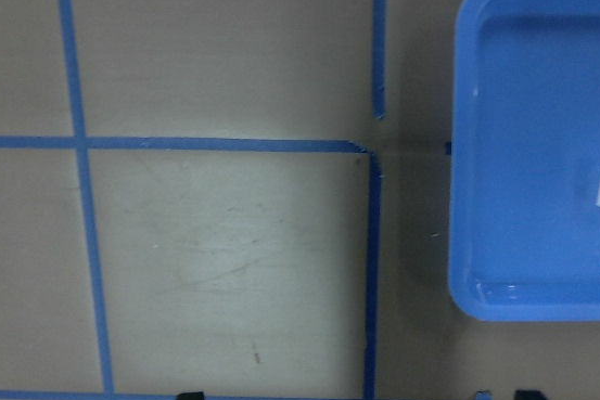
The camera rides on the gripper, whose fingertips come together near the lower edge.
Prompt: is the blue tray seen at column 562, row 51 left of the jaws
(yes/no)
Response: no

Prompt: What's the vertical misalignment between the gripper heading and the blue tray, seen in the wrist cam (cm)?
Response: up 15.9 cm

